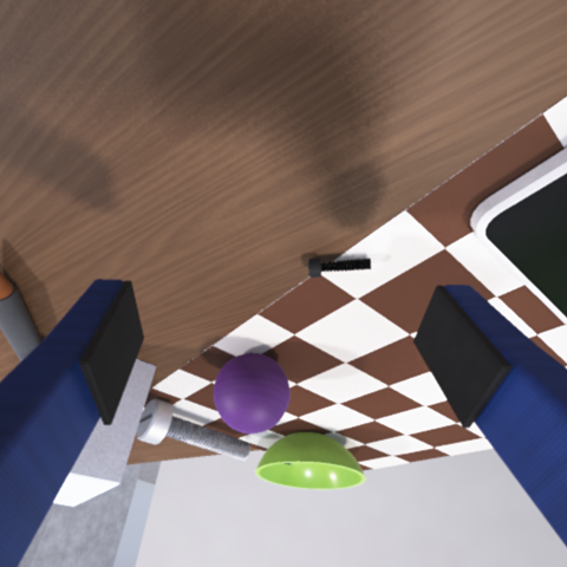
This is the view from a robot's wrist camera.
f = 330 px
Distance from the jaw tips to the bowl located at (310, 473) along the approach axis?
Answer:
3.4 inches
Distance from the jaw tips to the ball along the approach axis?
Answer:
1.3 inches
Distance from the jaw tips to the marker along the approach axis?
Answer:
2.2 inches
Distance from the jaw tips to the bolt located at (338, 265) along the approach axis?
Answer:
1.6 inches
